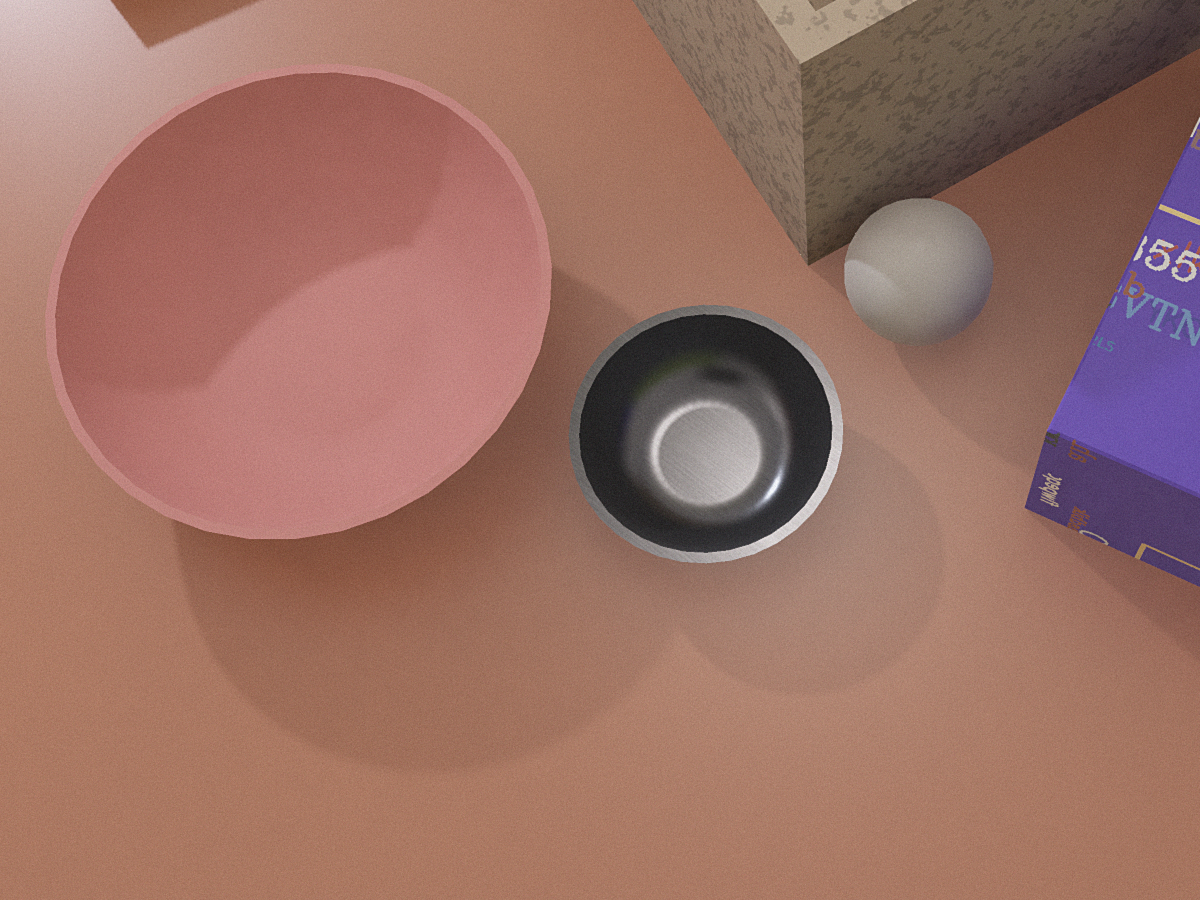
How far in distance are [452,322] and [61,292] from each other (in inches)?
4.56

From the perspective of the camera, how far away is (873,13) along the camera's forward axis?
0.488 meters

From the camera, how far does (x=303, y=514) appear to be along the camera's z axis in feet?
1.856

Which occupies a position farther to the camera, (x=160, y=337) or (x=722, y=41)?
(x=160, y=337)

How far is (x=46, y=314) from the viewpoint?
575 mm

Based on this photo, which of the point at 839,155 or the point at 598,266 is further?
the point at 598,266

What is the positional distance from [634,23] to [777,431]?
0.149 meters

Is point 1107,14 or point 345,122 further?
point 345,122

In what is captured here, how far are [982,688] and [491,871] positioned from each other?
0.146m

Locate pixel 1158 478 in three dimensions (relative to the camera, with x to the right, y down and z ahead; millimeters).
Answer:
(141, 7, 496)

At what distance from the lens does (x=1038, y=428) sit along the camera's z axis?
1.881 ft

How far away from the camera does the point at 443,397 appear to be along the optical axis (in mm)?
591

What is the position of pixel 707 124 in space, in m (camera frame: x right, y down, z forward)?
(0.034, -0.102, 0.618)

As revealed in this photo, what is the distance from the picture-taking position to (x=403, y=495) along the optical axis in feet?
1.783

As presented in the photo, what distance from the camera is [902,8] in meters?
0.488

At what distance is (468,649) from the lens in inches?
22.48

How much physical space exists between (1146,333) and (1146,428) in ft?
0.086
